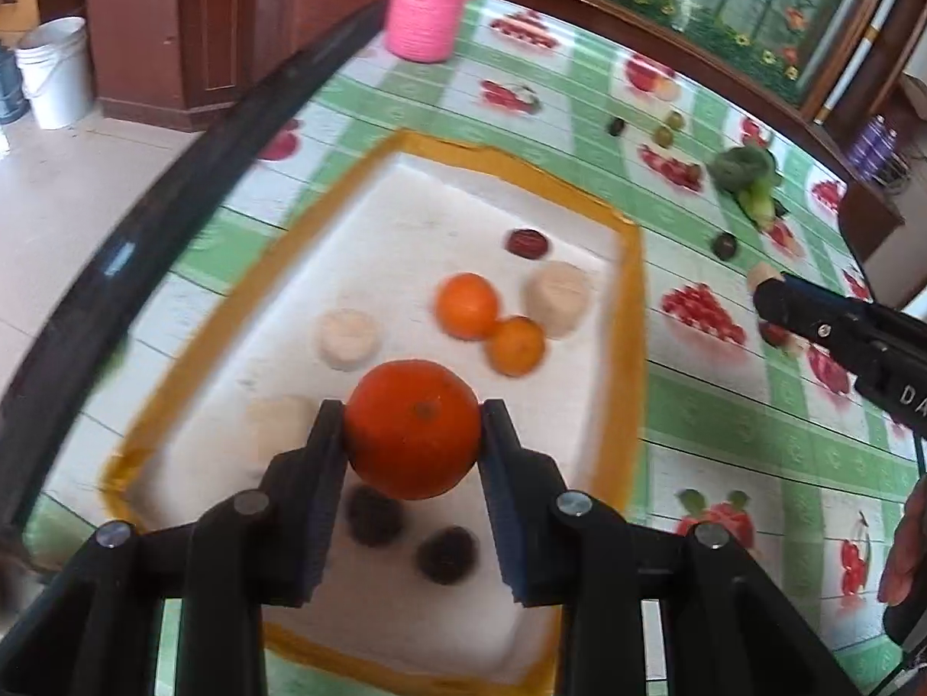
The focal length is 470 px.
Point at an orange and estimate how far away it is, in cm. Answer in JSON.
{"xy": [410, 415], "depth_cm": 10.3}
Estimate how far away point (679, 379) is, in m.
0.275
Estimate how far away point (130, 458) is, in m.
0.152
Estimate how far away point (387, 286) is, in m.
0.268
